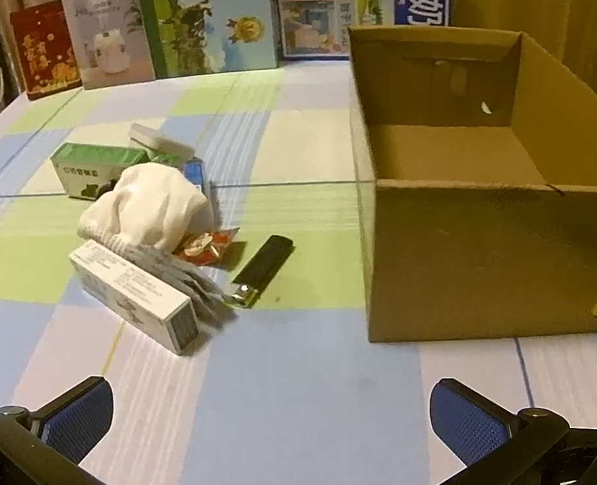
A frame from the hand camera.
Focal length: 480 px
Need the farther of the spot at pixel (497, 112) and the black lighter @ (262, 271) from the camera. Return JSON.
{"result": "spot at pixel (497, 112)"}
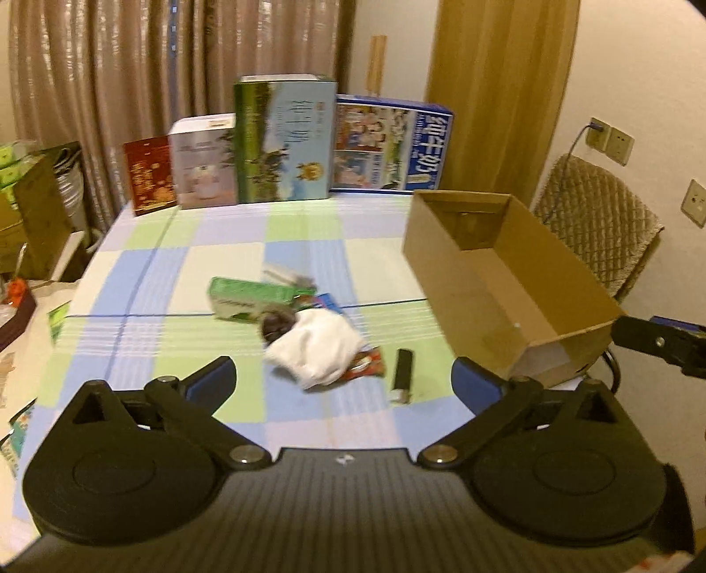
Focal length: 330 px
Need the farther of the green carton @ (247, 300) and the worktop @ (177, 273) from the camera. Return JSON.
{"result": "worktop"}
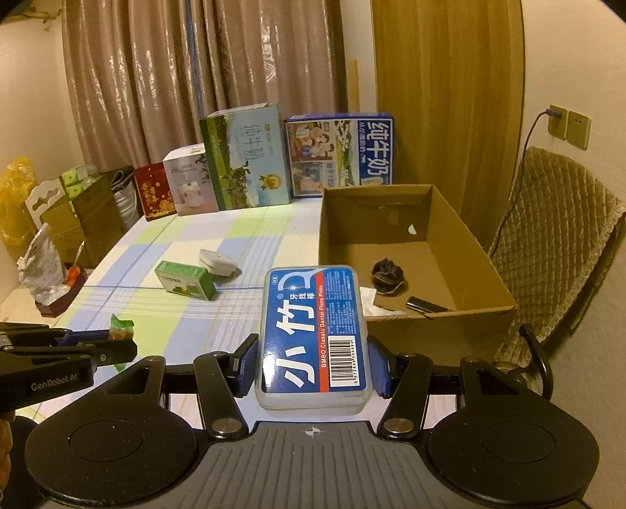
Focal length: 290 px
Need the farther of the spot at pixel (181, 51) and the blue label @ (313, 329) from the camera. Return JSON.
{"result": "spot at pixel (181, 51)"}
